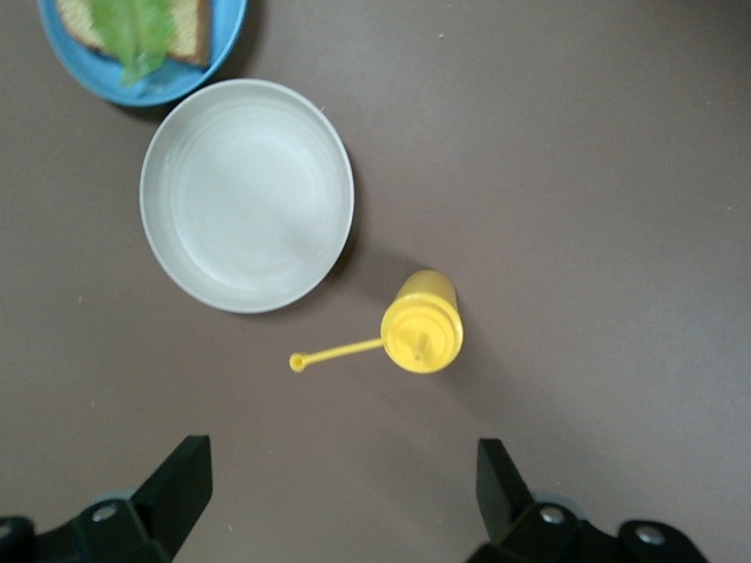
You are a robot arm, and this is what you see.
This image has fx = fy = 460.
Input: Does shifting the plate located at (249, 187) leftward increase its distance from the gripper? Reply YES or NO.
Output: YES
Input: As the frame is displayed, does the plate located at (249, 187) sit down or up from the bread?
Output: down
Input: Which direction, right or left, gets the lettuce leaf over to the plate located at (249, 187)?
Output: right
Input: To place the bread at the horizontal centre of the image, should we move it left or right?
Output: right
Input: As seen in the frame, should the plate located at (249, 187) be carried up or down to reach the lettuce leaf?
Output: up
Input: Is a 0.15 meters forward movement of the gripper going to overshoot the bread with the fingertips? Reply YES or NO.
Output: NO
